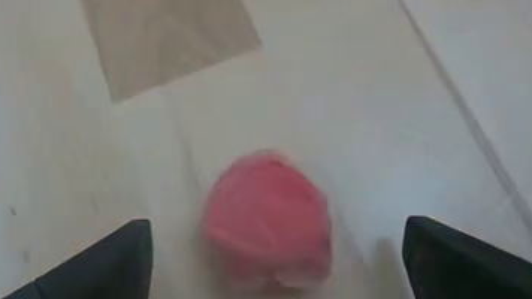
**What's the horizontal offset of the pink ball at <266, 224> from the tool tip in this view?**
Left 0.3 cm

**Please tell me how far I should go up or down in the gripper's own frame to center on the pink ball at <266, 224>.**
Up 0.4 cm

